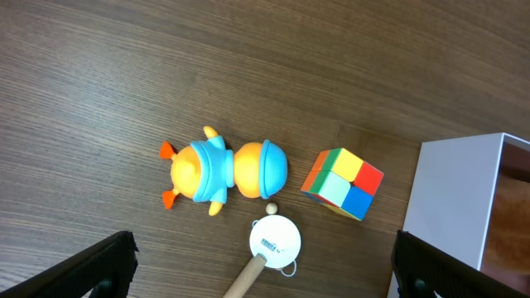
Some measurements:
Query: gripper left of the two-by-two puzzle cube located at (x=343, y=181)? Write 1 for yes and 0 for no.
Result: 1
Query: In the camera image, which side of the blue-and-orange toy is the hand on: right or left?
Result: Right.
